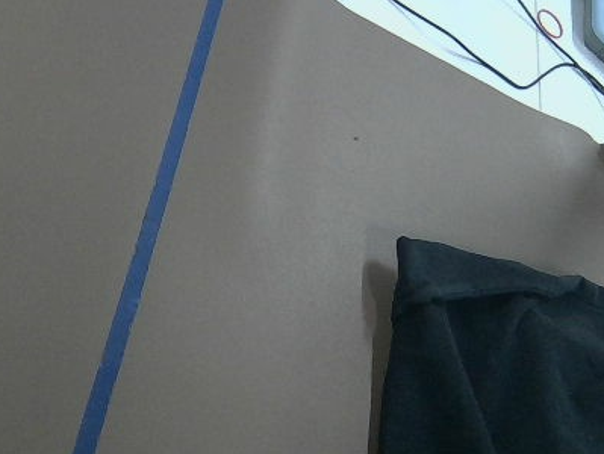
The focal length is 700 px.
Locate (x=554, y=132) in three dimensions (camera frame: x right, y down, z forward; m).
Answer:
(0.213, -0.080, 0.607)

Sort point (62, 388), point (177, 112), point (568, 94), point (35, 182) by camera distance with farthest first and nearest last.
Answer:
point (568, 94) > point (177, 112) > point (35, 182) > point (62, 388)

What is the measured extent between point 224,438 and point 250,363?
4.3 centimetres

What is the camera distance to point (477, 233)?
20.22 inches

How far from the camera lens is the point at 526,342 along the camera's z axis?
48.2cm

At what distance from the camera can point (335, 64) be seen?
0.509m

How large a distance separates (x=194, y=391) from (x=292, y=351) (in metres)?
0.065

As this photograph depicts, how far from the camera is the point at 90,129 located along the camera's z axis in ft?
1.278

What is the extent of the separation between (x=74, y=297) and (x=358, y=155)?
221mm

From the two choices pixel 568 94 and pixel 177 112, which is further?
pixel 568 94

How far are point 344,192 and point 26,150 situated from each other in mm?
200

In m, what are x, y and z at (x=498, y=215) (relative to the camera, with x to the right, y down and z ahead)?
(0.146, -0.008, 0.532)

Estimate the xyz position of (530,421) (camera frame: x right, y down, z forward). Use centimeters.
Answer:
(14.4, 12.3, 45.0)

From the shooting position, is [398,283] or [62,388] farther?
[398,283]

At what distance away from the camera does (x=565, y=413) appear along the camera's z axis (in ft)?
1.546

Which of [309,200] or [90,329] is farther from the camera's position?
[309,200]

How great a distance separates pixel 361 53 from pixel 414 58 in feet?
0.169

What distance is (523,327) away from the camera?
1.605 feet

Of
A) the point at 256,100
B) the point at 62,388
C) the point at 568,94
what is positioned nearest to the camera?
the point at 62,388

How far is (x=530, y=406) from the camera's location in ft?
1.493

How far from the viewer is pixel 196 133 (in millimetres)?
424

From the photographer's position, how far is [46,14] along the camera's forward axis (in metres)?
0.406

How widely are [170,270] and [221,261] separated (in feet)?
0.105
